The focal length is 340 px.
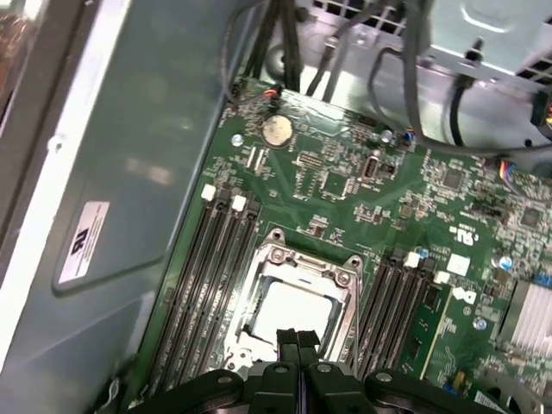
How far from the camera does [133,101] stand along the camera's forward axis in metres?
0.121

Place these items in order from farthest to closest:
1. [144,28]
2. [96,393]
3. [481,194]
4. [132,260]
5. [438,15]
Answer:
[481,194] → [96,393] → [132,260] → [438,15] → [144,28]

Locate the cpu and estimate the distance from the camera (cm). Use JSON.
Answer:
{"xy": [288, 311], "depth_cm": 22.2}

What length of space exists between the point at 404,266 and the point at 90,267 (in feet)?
0.580

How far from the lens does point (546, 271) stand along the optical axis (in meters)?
0.227

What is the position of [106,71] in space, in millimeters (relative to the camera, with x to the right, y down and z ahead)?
(-43, -36, 86)

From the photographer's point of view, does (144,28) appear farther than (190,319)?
No

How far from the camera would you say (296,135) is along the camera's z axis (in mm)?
232

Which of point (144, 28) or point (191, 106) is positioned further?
point (191, 106)

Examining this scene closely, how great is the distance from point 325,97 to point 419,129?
7.5 centimetres

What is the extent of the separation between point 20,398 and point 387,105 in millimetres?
255

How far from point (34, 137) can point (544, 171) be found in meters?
0.297

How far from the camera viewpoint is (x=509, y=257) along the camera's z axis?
227mm

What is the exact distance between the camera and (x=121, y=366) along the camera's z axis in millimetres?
222

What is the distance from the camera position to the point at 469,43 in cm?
14.9

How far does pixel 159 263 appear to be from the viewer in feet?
0.713

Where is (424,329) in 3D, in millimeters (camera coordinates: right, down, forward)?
(91, 73, 208)

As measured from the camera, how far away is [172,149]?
0.177m
